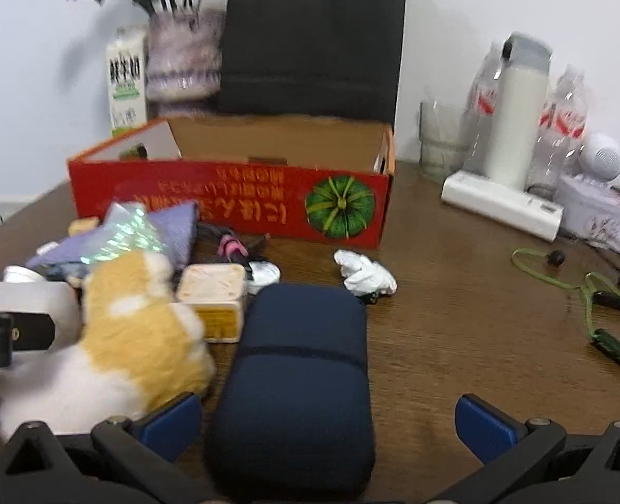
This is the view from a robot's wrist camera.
The nearer to the camera, of point column 240, row 267 and the power strip at column 502, row 203, is point column 240, row 267.
The crumpled tissue at column 366, row 274 and the dark blue zip case at column 300, row 376 sit about 0.108 m from each other.
The camera depth at the white flask at column 518, row 115 is 0.428 m.
In this image, the depth of the dark blue zip case at column 300, row 376 is roughly 0.174 m.
The crumpled tissue at column 366, row 274 has a depth from the camera of 0.264 m.
